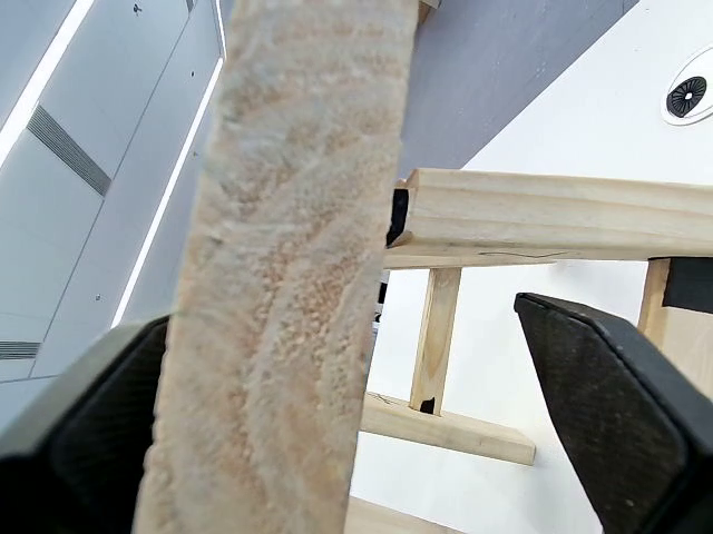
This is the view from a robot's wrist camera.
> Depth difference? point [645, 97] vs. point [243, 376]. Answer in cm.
19.8cm, approximately.
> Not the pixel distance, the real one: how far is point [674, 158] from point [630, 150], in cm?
The distance is about 3.7cm.
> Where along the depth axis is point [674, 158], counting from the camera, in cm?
The camera is 22.1cm from point [674, 158].
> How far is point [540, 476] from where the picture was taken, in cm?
It's roughly 25.7cm from the lens.
